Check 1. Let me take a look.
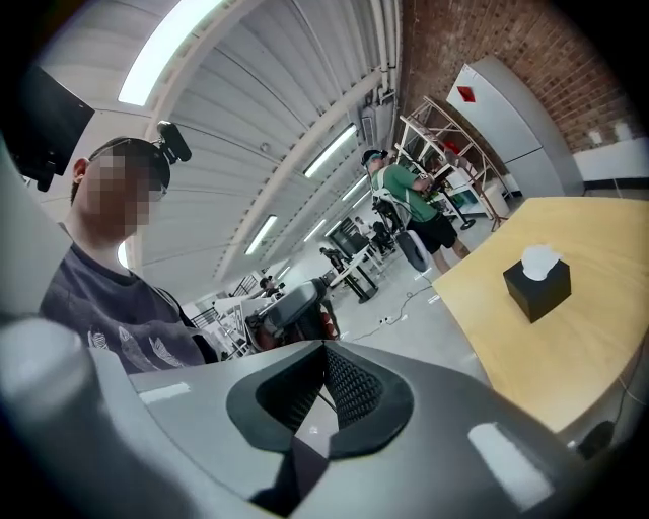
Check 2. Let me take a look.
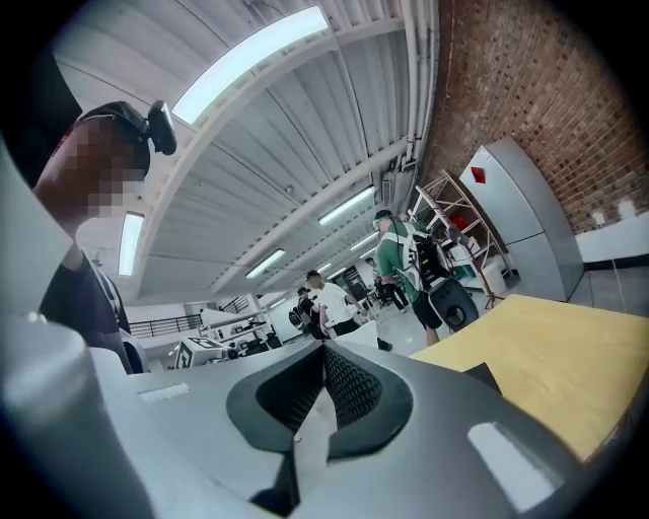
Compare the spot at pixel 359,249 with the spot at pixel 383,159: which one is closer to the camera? The spot at pixel 383,159 is closer to the camera.
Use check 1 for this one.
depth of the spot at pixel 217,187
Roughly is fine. The camera is 5 feet from the spot at pixel 217,187.
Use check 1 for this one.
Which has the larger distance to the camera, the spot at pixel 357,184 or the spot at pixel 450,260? the spot at pixel 357,184
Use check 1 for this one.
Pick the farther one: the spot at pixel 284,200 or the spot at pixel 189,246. The spot at pixel 284,200 is the farther one.
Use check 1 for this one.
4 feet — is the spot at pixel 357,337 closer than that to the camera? No.
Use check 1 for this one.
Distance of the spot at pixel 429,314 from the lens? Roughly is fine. Depth: 5 feet.
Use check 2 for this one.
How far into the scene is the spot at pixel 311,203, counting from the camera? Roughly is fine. Close to 8 feet.
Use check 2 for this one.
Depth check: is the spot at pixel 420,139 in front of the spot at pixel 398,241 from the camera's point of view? No.
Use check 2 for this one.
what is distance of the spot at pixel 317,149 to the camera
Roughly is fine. The depth is 6 feet.
